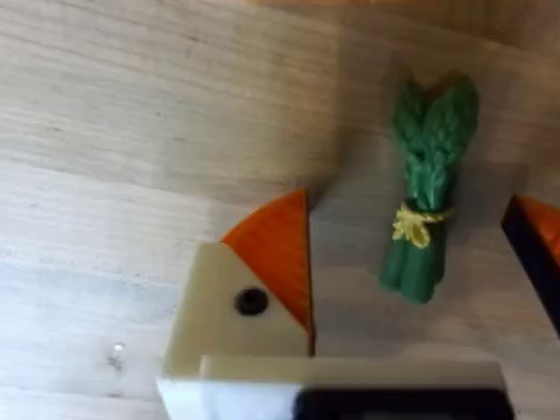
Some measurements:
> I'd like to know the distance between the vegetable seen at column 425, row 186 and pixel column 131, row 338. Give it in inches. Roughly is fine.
7 inches
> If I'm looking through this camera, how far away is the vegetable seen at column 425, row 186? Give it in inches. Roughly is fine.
7 inches
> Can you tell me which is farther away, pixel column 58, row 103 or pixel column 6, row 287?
pixel column 6, row 287
